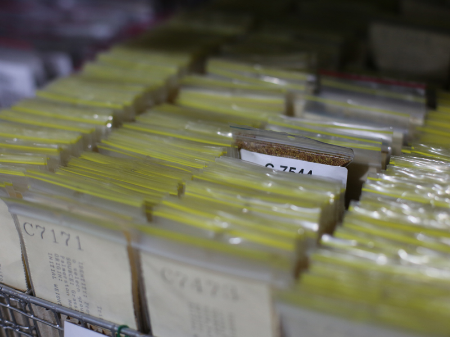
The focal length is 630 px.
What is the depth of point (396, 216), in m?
0.435
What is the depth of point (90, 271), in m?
0.448
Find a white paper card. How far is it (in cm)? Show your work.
Pixel: (79, 270)
Endpoints: (17, 218), (135, 322)
Size in pixels = √((135 - 17)² + (322 - 218)²) = 157 px
Actual size ≈ 11.3 cm
Depth = focal length · actual size / size in pixels = 630 · 11.3 / 157 = 45.3 cm
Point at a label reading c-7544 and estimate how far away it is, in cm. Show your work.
Pixel: (295, 165)
Endpoints: (241, 155), (346, 176)
Size in pixels = √((346 - 241)² + (176 - 155)²) = 107 px
Actual size ≈ 8.3 cm
Depth = focal length · actual size / size in pixels = 630 · 8.3 / 107 = 48.9 cm
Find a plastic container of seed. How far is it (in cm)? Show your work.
Pixel: (291, 146)
Endpoints: (234, 135), (352, 159)
Size in pixels = √((352 - 234)² + (159 - 135)²) = 120 px
Actual size ≈ 9.5 cm
Depth = focal length · actual size / size in pixels = 630 · 9.5 / 120 = 49.9 cm
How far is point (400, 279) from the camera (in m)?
0.397
